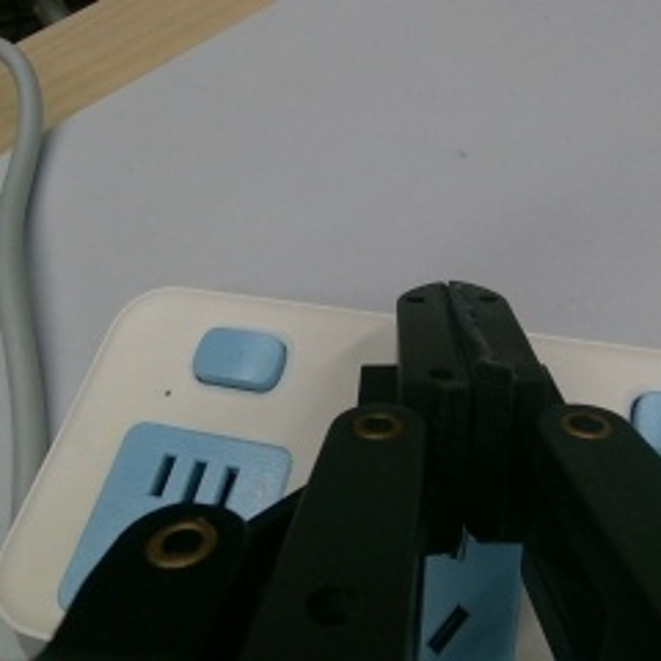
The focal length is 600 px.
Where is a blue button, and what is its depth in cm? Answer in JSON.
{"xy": [240, 356], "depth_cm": 11.8}
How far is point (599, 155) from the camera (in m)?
0.176
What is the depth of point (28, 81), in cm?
20.0
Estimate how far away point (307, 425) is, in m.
0.111
